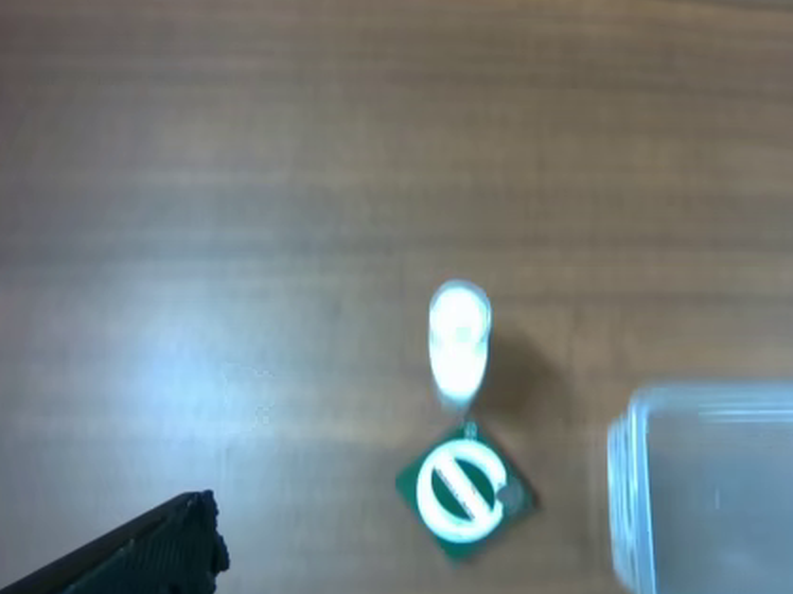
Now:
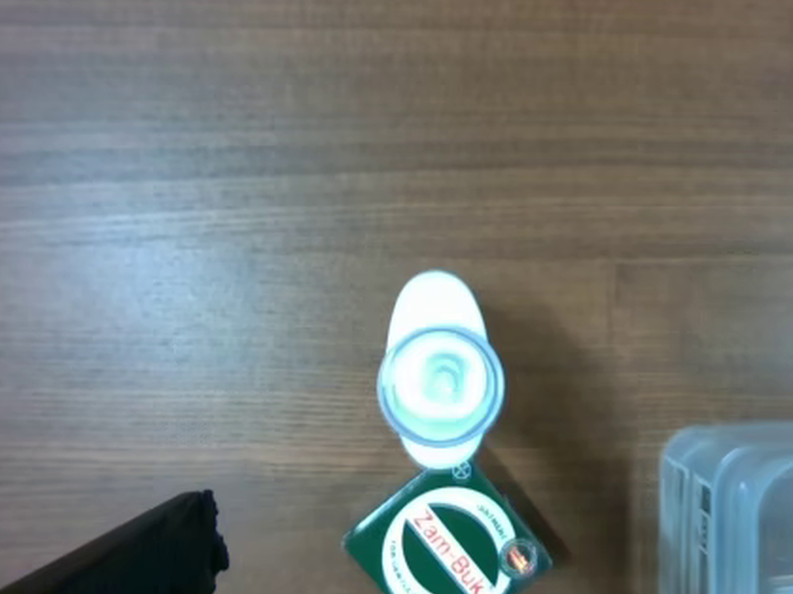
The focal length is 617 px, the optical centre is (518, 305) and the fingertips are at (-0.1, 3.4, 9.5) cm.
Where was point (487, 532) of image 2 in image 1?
[488, 475]
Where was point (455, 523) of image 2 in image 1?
[467, 467]
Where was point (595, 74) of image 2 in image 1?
[555, 195]
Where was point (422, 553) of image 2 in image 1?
[444, 487]
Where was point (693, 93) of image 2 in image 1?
[621, 205]
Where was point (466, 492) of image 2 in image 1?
[474, 444]
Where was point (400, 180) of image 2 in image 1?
[425, 258]
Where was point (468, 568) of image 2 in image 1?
[474, 498]
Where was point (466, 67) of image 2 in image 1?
[468, 192]
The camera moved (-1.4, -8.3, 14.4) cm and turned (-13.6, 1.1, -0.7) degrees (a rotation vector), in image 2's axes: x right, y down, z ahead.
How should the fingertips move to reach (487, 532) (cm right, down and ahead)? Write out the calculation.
In image 1: (488, 475)
Lens distortion: small
Corrected for the turn = (488, 475) rotated by (13.6, -1.1, 0.7) degrees = (476, 324)
Parallax in y = 324 - 532 = -208 px
Pixels from centre = 324 - 305 = 19 px
Depth = (focal length * move down - pixels from centre * move ahead) / parallax = (617 * (-8.3) - 19 * 14.4) / (-208) = (-5121.1 - 273.6) / (-208) = -5394.7 / (-208) = 25.9 cm
Right of the camera = (x - centre x) * depth / focal length = (487 - 518) * 25.9 / 617 = -1.3 cm
Down from the camera = (y - centre y) * depth / focal length = (532 - 305) * 25.9 / 617 = 9.5 cm
Offset = (right, down, depth) - fingertips = (-1.3, 9.5, 25.9) - (-0.1, 3.4, 9.5) = (-1.2, 6.1, 16.4) cm
Between the fingers? no
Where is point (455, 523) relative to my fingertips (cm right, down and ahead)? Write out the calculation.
In image 1: (467, 467)
Lens distortion: small
Corrected for the turn = (467, 467) rotated by (13.6, -1.1, 0.7) degrees = (456, 316)
Parallax in y = 316 - 523 = -207 px
Pixels from centre = 316 - 305 = 11 px
Depth = (focal length * move down - pixels from centre * move ahead) / parallax = (617 * (-8.3) - 11 * 14.4) / (-207) = (-5121.1 - 158.4) / (-207) = -5279.5 / (-207) = 25.5 cm
Right of the camera = (x - centre x) * depth / focal length = (455 - 518) * 25.5 / 617 = -2.6 cm
Down from the camera = (y - centre y) * depth / focal length = (523 - 305) * 25.5 / 617 = 9.0 cm
Offset = (right, down, depth) - fingertips = (-2.6, 9.0, 25.5) - (-0.1, 3.4, 9.5) = (-2.5, 5.6, 16.0) cm
Between the fingers? no
